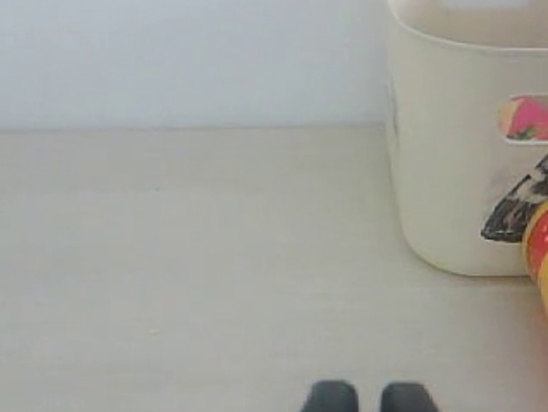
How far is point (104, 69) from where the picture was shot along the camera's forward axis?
669 mm

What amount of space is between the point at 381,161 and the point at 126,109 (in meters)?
0.20

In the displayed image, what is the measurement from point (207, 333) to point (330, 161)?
0.712 ft

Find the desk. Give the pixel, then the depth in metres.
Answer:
(40, 304), 0.492 metres

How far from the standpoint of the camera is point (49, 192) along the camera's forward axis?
61.1 cm

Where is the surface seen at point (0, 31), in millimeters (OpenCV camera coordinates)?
(-195, -125, 655)

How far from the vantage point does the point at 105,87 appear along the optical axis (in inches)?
26.64

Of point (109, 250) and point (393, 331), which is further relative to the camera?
point (109, 250)

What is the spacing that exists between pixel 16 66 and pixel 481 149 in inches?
15.11

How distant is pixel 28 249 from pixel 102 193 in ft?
0.25

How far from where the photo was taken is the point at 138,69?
2.195 ft

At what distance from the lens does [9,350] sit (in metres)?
0.46

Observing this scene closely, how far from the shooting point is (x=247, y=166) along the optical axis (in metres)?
0.63

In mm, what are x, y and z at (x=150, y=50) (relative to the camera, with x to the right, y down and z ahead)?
(-91, -116, 661)

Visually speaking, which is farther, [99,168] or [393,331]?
[99,168]

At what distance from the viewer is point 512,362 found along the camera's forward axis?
0.42 meters

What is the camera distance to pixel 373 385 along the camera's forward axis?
412mm

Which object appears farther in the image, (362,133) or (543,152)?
(362,133)
